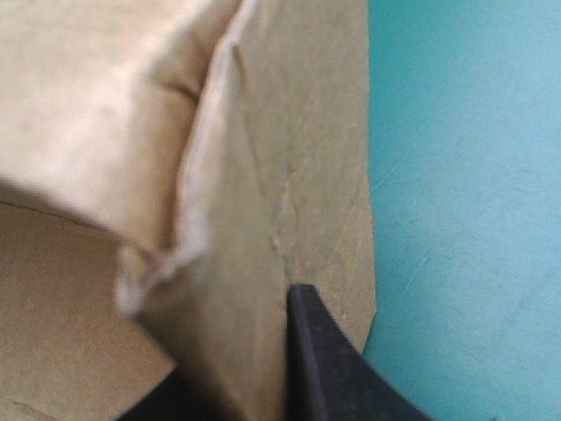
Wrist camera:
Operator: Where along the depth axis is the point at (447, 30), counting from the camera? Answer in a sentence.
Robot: The z-distance from the camera to the point at (447, 30) is 26.1 cm.
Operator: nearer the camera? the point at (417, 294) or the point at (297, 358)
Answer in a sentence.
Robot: The point at (417, 294) and the point at (297, 358) differ in depth, and the closer of them is the point at (297, 358).
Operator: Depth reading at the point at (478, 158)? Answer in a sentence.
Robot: From the look of it, the point at (478, 158) is 23.4 cm from the camera.
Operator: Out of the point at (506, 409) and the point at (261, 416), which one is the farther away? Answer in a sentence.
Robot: Comparing the point at (506, 409) with the point at (261, 416), the object at greater depth is the point at (506, 409).
